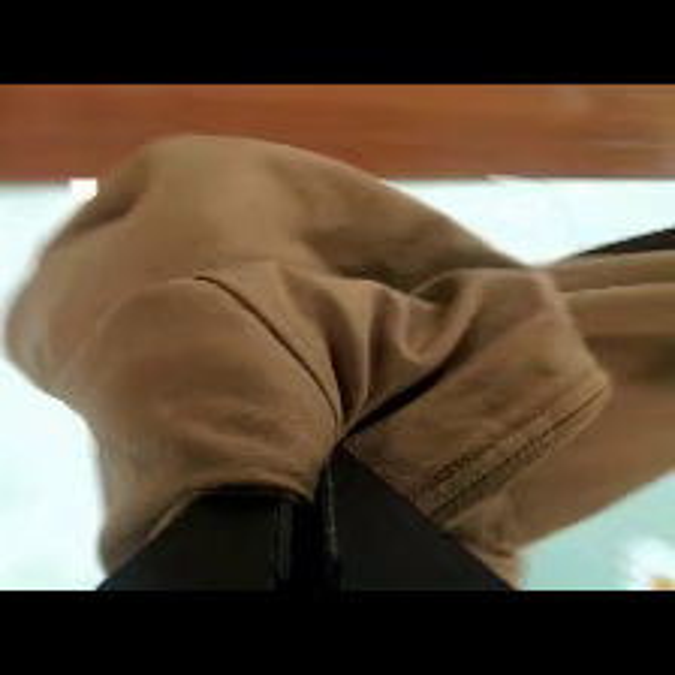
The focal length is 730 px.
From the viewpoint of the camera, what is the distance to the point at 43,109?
61.1cm

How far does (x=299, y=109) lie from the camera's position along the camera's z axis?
753 millimetres

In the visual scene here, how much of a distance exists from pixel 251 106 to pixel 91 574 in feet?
1.52

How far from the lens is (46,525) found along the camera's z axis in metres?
0.52

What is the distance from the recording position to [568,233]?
915 mm

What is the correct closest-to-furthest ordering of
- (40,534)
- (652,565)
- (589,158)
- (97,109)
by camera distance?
1. (40,534)
2. (97,109)
3. (652,565)
4. (589,158)

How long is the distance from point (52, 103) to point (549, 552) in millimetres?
624

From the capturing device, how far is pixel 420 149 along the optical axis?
2.716 ft

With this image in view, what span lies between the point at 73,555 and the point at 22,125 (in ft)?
1.15

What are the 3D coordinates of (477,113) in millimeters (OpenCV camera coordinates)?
(198, -288, 881)

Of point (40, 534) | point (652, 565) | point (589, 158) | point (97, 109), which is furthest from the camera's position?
point (589, 158)

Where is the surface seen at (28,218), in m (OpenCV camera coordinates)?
(-0.227, -0.104, 0.575)

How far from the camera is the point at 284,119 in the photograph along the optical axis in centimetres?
74.2

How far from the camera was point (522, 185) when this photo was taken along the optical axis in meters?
0.91

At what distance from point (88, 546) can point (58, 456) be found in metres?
0.07

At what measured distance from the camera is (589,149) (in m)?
0.98

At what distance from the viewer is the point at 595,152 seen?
98.3 centimetres

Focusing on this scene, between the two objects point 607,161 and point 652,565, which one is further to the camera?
point 607,161

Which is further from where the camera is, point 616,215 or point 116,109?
point 616,215

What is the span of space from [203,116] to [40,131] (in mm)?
156

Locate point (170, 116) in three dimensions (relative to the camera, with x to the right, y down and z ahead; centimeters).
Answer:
(-13.5, -21.8, 67.5)

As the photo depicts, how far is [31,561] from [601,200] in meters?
0.83

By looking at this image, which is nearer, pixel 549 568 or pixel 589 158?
pixel 549 568
